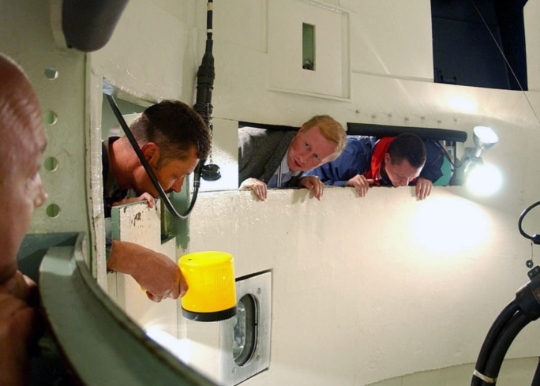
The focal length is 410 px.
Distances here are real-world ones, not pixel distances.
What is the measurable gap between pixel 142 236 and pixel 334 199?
1.07m

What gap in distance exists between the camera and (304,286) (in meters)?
1.96

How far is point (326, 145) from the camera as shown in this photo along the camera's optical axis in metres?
1.83

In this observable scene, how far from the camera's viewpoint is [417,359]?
2.32 m

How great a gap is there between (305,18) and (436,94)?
0.92m

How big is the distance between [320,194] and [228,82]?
2.16 feet

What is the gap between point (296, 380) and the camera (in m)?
1.96

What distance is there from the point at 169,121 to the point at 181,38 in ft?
1.37

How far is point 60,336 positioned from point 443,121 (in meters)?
2.38

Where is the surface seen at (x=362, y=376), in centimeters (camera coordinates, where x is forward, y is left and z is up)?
(218, -49, -97)

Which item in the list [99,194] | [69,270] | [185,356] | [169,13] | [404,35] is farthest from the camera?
[404,35]

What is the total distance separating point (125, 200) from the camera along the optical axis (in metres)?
1.16

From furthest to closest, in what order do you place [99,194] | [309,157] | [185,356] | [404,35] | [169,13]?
[404,35], [309,157], [185,356], [169,13], [99,194]

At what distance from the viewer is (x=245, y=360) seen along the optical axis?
5.97 feet

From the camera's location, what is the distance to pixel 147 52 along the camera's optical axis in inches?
45.7

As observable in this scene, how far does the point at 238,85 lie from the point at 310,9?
23.0 inches

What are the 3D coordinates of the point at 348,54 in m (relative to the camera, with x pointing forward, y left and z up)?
(2.08, -0.40, 0.70)

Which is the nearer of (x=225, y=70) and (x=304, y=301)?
(x=225, y=70)

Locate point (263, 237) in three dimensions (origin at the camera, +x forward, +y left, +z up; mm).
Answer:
(1788, 27, -190)

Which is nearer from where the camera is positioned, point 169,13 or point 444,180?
point 169,13

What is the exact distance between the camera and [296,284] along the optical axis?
1.93 metres

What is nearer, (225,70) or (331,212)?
(225,70)

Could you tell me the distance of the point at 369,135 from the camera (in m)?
2.19
